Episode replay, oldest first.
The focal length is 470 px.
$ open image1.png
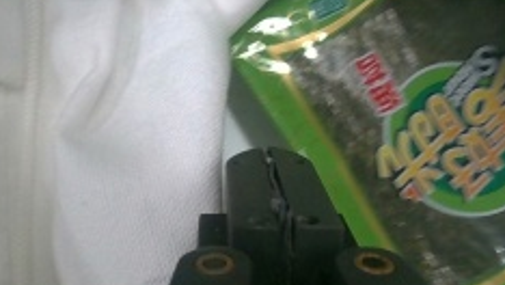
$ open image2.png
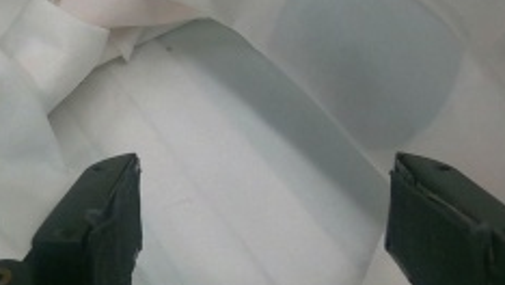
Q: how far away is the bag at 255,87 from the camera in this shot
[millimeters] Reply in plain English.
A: Estimated at 270 mm.
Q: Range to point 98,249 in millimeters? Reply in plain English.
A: It's about 72 mm away.
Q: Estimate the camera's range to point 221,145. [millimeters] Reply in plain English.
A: That's 251 mm.
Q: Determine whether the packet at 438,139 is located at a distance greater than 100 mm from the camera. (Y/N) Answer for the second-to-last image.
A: Y
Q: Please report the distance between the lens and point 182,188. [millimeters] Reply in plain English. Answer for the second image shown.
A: It's 237 mm away.
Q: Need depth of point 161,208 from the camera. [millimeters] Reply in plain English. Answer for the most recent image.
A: About 232 mm.
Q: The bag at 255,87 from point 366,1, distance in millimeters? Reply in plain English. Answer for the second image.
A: I get 86 mm.
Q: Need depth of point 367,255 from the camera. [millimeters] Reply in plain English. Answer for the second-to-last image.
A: Roughly 73 mm from the viewpoint.
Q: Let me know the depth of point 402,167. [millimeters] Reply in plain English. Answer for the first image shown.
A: I'd say 147 mm.
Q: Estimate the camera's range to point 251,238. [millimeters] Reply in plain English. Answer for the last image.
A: About 222 mm from the camera.
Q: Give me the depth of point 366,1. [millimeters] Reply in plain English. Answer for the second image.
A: The depth is 202 mm.
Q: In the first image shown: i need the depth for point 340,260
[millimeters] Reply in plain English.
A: I'd estimate 71 mm.
